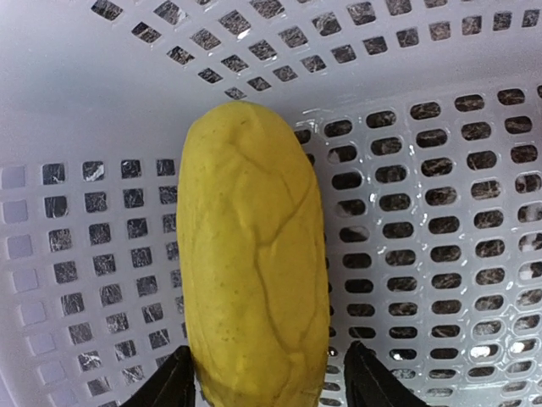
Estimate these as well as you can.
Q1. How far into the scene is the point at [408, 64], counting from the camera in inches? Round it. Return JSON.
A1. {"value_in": 3}

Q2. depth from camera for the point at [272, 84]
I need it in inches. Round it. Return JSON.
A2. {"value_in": 4}

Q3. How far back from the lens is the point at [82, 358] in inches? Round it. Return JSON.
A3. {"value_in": 3}

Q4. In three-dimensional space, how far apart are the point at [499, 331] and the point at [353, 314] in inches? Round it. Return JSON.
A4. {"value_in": 2}

